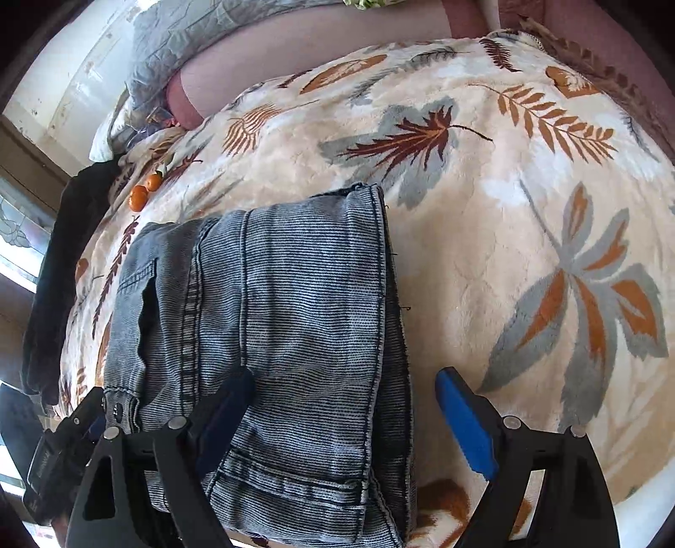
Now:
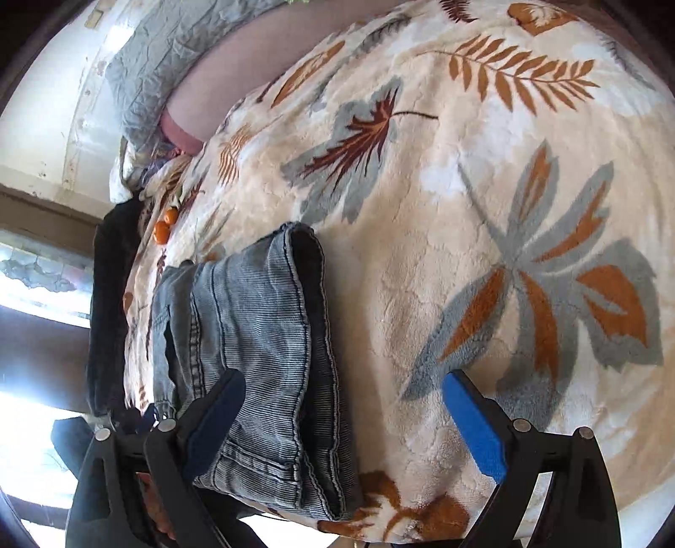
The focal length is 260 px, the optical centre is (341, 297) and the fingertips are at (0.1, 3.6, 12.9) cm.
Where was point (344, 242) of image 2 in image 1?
[401, 226]
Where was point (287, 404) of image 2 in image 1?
[358, 397]
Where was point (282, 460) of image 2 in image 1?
[340, 477]
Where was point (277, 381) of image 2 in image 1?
[327, 369]
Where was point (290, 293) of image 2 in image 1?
[370, 255]
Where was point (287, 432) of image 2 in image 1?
[353, 437]
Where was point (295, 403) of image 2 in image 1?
[369, 395]
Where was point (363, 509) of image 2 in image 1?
[413, 531]
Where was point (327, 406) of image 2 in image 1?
[399, 402]
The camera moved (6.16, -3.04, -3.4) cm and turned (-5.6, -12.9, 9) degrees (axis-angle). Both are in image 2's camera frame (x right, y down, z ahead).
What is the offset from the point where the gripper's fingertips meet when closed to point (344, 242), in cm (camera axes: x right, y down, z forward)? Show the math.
Match in image 1: (401, 226)
Lens distortion: small
Corrected for the turn = (401, 226) rotated by (5.6, 12.9, -9) degrees = (455, 176)
Disparity in x = 455 - 344 = 111 px
Pixels from centre = 455 - 341 = 114 px
Depth = (focal length · move right - pixels from centre · move ahead) / disparity = (260 · 6.16 - 114 · (-3.4)) / 111 = (1601.6 - (-387.6)) / 111 = 1989.2 / 111 = 17.9 cm
Right of the camera = (x - centre x) · depth / focal length = (344 - 341) · 17.9 / 260 = 0.2 cm
Down from the camera = (y - centre y) · depth / focal length = (242 - 297) · 17.9 / 260 = -3.8 cm
Offset = (right, down, depth) - fingertips = (0.2, -3.8, 17.9) - (0.1, 3.6, 12.9) = (0.1, -7.4, 5.0) cm
Between the fingers? no
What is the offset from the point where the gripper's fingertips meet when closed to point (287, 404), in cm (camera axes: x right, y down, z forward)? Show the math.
Match in image 1: (358, 397)
Lens distortion: small
Corrected for the turn = (358, 397) rotated by (5.6, 12.9, -9) degrees = (431, 364)
Disparity in x = 431 - 287 = 144 px
Pixels from centre = 431 - 341 = 90 px
Depth = (focal length · move right - pixels from centre · move ahead) / disparity = (260 · 6.16 - 90 · (-3.4)) / 144 = (1601.6 - (-306)) / 144 = 1907.6 / 144 = 13.2 cm
Right of the camera ≈ -3.0 cm
Down from the camera ≈ 6.0 cm
Offset = (right, down, depth) - fingertips = (-3.0, 6.0, 13.2) - (0.1, 3.6, 12.9) = (-3.1, 2.4, 0.3) cm
Between the fingers? no
